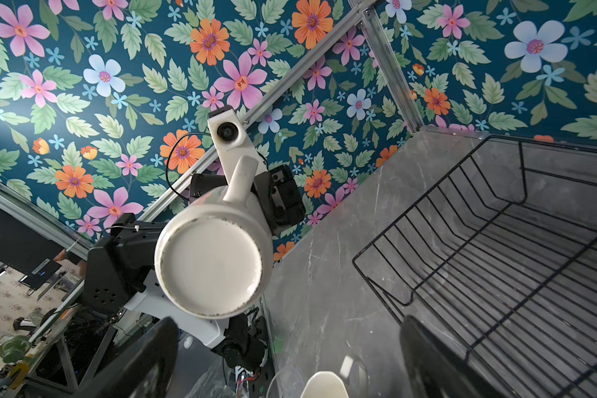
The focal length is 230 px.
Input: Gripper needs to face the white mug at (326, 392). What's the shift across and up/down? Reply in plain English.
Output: Adjust 6.5 centimeters right and 30.5 centimeters down.
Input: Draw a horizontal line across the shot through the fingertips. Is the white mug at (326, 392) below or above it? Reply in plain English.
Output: The white mug at (326, 392) appears below the fingertips in the shot.
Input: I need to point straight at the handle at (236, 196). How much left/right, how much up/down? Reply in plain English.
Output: Approximately 3.4 centimeters left and 1.5 centimeters up.
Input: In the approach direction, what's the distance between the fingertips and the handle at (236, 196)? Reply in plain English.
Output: Close to 8.7 centimeters.
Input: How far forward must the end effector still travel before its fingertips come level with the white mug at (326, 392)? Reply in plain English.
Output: Something like 12.1 centimeters.
